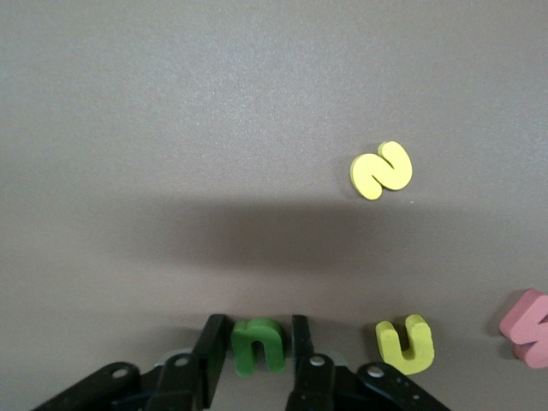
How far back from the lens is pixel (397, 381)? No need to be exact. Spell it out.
Ten centimetres
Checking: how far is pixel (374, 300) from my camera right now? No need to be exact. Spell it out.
Fifteen centimetres
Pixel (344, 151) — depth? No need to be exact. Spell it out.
Fourteen centimetres
